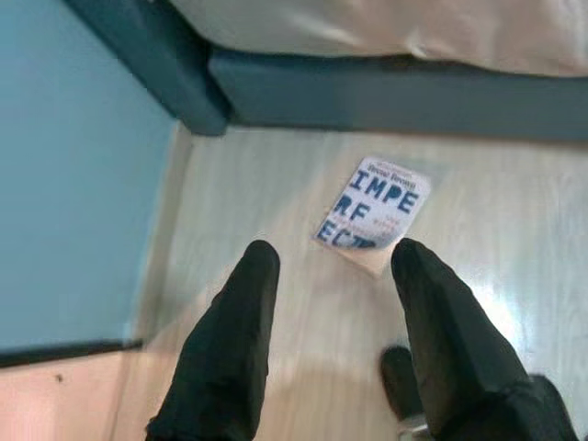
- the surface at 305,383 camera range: 65.7 cm
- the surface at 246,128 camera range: 81.2 cm
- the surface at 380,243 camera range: 66.1 cm
